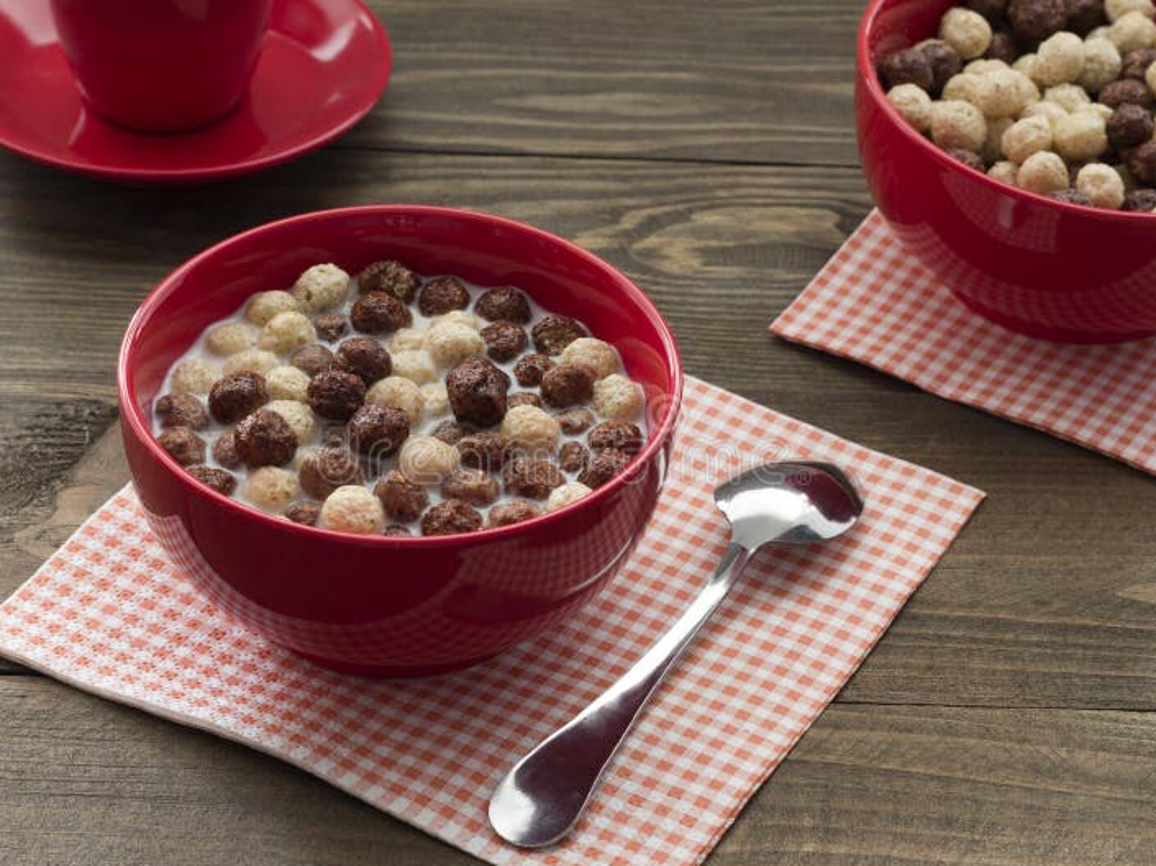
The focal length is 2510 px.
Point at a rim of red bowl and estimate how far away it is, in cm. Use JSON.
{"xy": [377, 538], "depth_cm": 59.7}
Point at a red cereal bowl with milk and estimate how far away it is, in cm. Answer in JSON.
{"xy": [438, 560], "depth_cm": 60.1}
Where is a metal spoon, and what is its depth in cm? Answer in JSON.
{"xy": [618, 707], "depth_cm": 65.3}
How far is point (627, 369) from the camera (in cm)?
68.7
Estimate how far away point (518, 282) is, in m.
0.705
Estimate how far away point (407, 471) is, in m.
0.641
